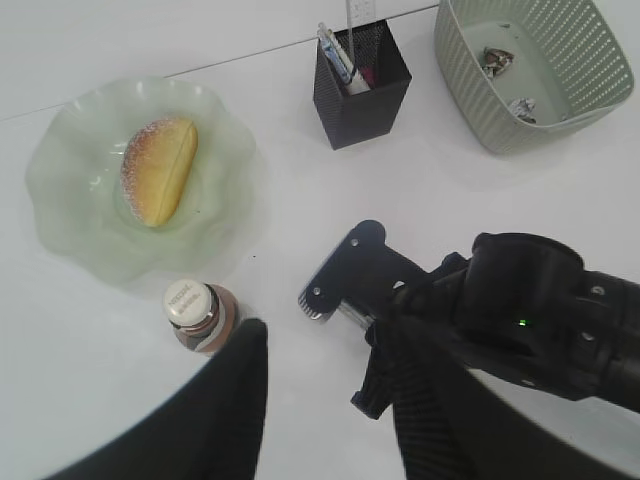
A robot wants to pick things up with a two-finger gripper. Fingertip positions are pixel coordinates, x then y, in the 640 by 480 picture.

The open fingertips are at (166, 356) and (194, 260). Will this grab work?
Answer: Yes

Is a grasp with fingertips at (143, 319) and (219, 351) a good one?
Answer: No

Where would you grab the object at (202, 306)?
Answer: [[147, 300], [240, 317]]

